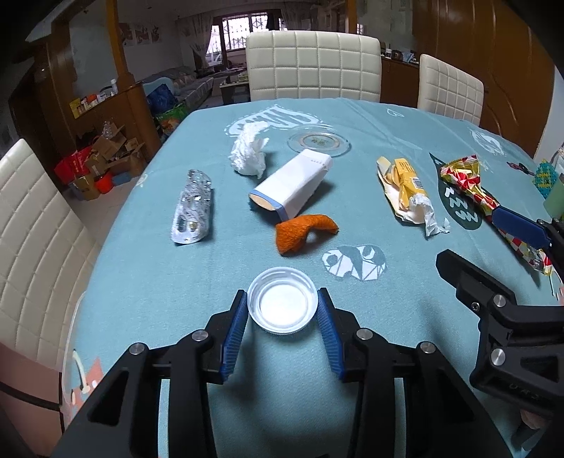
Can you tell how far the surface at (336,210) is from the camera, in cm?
19.2 centimetres, roughly.
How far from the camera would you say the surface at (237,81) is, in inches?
Approximately 95.1 inches.
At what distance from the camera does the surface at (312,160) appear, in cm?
Somewhere near 19.2 centimetres.
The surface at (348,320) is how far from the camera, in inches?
It's 3.5 inches away.
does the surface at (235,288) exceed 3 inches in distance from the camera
yes
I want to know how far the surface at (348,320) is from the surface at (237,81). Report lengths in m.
About 3.312 metres, straight-line.
